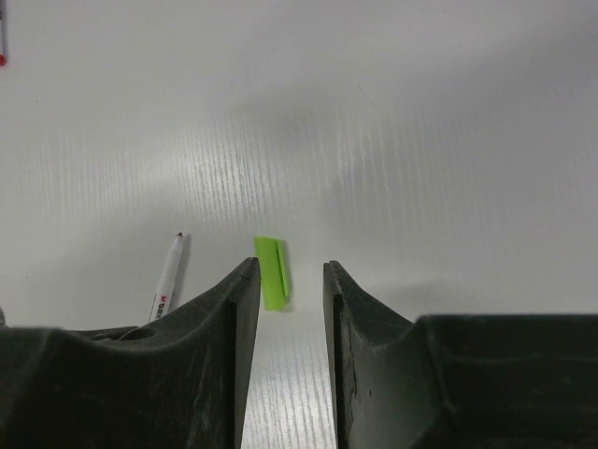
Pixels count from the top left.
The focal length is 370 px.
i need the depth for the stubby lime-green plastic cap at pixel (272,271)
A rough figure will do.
8 inches
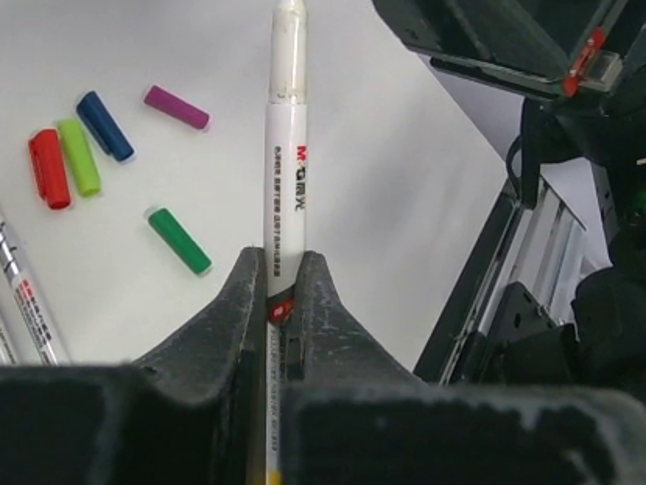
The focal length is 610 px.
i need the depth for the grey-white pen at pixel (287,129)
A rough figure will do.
5 inches
